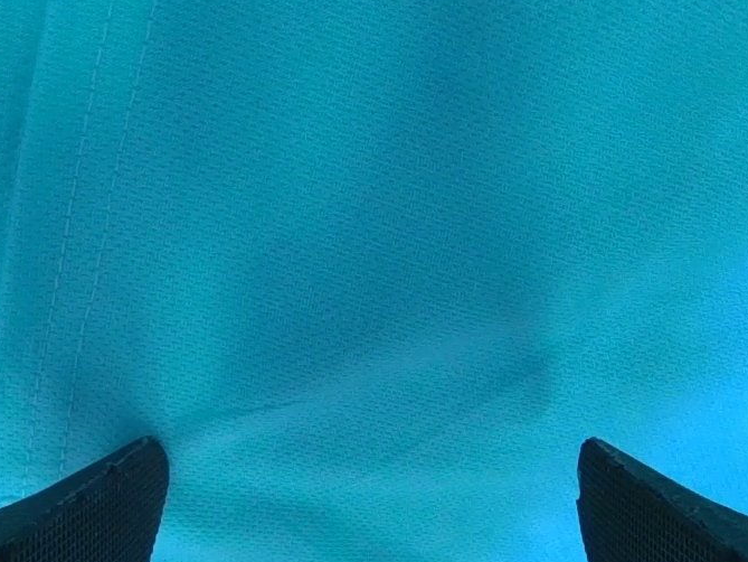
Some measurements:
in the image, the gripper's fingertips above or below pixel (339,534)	above
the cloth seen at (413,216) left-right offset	right 8mm
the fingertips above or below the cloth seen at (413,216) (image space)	below
